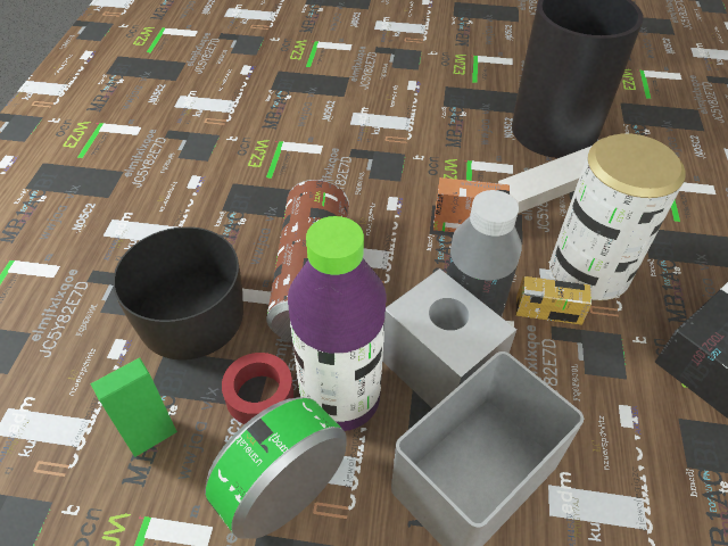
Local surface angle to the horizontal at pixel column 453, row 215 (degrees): 90
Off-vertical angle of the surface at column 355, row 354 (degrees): 0
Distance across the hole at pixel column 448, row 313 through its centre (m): 0.03
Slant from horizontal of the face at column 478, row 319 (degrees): 0
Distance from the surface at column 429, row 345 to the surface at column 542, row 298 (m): 0.12
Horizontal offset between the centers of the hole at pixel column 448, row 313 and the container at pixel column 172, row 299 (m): 0.20
